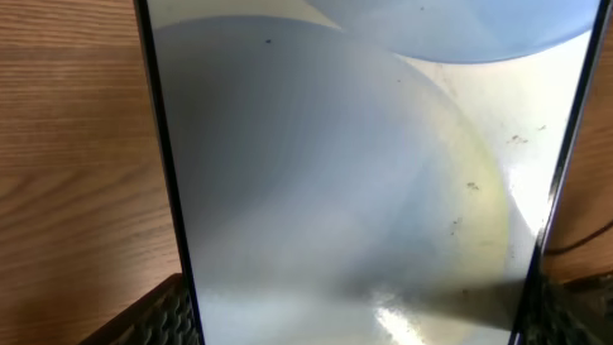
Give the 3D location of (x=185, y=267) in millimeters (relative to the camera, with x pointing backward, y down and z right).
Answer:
(-91, 20, -26)

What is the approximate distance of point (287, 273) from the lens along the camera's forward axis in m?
0.090

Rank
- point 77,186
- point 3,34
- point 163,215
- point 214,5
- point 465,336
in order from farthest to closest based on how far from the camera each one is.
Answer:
point 163,215, point 77,186, point 3,34, point 465,336, point 214,5

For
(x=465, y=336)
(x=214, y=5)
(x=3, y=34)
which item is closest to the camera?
(x=214, y=5)

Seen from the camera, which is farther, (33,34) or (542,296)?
(33,34)

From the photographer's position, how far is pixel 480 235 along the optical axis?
82 mm

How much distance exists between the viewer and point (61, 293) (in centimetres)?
35.2

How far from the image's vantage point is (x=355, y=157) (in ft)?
0.253

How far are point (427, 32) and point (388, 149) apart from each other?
2.2 cm

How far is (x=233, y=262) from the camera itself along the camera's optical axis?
0.089 metres

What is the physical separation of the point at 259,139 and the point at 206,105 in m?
0.011

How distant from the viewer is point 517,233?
8.1 cm

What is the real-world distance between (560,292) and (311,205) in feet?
0.175

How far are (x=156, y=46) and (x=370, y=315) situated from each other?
0.232 feet

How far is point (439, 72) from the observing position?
0.227 feet

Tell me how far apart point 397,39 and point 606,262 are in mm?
609

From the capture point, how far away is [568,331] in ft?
0.229

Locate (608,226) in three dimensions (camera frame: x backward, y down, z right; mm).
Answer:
(-500, 71, 392)

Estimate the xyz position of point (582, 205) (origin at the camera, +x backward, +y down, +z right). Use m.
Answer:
(-0.476, 0.041, 0.338)

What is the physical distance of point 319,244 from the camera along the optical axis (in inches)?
3.38

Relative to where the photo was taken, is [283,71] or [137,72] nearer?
[283,71]

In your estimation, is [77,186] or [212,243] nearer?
[212,243]

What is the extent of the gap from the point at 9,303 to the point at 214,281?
0.340m
